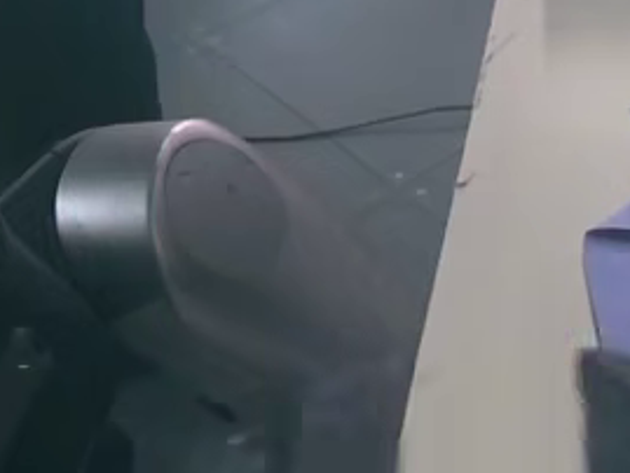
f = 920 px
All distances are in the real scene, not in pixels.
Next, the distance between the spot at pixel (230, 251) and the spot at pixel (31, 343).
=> 9.0 cm
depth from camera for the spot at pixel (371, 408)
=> 8.5 cm
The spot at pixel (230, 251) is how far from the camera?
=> 33.5 cm
